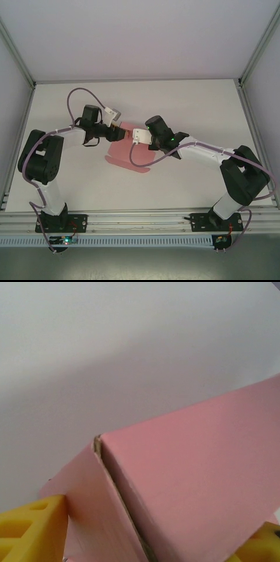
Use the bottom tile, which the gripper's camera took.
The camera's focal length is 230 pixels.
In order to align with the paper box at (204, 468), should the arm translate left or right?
Right.
